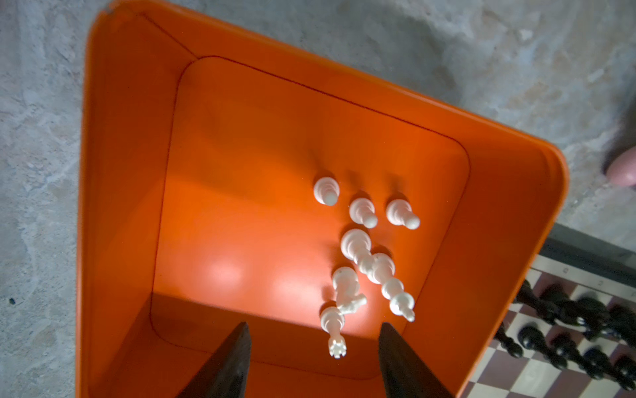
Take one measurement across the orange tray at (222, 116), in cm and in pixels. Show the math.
Actual size ≈ 18.4 cm
Opposite edges: (80, 198), (560, 204)
Apparent size = sqrt((560 - 80)^2 + (204 - 198)^2) = 480 px
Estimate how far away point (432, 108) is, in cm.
8.4
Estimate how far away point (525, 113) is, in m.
0.140
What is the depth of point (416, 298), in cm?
16.0
